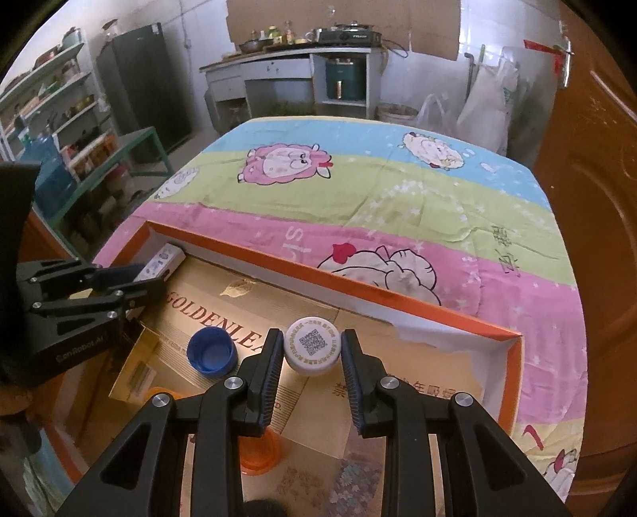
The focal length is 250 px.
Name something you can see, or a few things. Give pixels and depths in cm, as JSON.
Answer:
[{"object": "orange-rimmed box", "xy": [398, 296], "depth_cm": 12.3}, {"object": "white cap", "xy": [311, 347], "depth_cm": 11.7}]

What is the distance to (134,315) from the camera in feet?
0.501

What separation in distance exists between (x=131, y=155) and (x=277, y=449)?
8.842ft

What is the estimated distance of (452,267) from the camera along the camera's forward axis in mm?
169

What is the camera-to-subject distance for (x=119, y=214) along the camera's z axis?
4.123 feet

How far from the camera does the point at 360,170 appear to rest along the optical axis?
0.251 meters

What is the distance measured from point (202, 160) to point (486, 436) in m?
0.412

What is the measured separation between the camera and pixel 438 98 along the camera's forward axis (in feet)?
2.480

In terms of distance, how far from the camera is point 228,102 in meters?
1.461

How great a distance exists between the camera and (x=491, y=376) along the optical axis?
107 mm

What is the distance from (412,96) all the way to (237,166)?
167.4 centimetres

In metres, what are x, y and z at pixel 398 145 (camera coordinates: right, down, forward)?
(0.113, -0.171, 0.286)

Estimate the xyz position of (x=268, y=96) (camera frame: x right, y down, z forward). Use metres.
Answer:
(-0.345, -1.314, 1.470)

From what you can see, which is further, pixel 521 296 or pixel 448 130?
pixel 448 130

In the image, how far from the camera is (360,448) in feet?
0.335

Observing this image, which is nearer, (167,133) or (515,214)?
(515,214)

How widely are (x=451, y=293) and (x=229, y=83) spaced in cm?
186.0

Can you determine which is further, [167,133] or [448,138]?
[167,133]
